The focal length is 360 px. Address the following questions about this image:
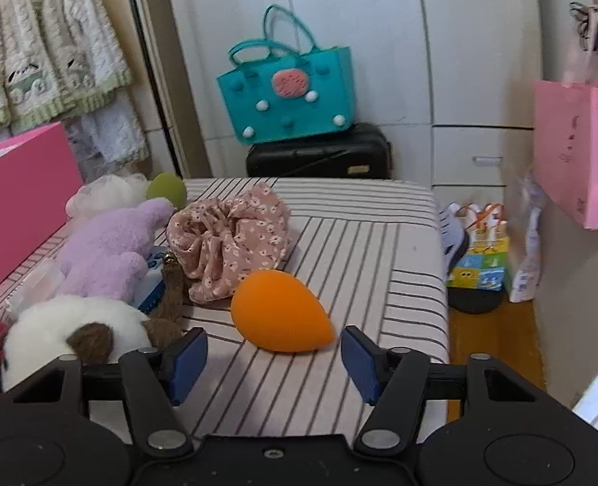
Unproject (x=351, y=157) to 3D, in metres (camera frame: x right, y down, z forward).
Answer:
(0.123, -0.197, 0.818)

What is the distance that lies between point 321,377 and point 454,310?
39.65 inches

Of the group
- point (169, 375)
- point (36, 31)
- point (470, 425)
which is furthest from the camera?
point (36, 31)

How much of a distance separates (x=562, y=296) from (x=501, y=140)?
468 mm

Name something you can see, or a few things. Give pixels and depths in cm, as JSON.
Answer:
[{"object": "orange teardrop sponge", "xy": [278, 318], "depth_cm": 16.9}, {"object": "cardigan", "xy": [39, 48], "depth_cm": 74.8}, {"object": "teal bag", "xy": [287, 96], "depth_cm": 78.6}, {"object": "white-and-brown plush", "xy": [68, 335], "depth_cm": 10.7}, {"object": "purple plush", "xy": [107, 252], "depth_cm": 19.4}, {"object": "floral scrunchie", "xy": [229, 242], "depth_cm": 21.7}]

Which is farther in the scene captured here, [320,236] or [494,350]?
[494,350]

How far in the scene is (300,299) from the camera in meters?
0.172

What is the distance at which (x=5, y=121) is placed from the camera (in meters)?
0.710

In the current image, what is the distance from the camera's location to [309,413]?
0.488 ft

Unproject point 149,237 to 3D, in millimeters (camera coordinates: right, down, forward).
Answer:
(-95, -4, 218)

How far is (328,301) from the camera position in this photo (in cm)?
21.0

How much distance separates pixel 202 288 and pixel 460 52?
37.15 inches

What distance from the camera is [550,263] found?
0.846 metres

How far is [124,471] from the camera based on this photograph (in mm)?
44

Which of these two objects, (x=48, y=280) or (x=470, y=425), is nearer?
(x=470, y=425)

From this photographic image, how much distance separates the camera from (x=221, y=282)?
0.203 m

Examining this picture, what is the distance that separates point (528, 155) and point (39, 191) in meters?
1.157

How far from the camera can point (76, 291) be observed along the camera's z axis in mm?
171
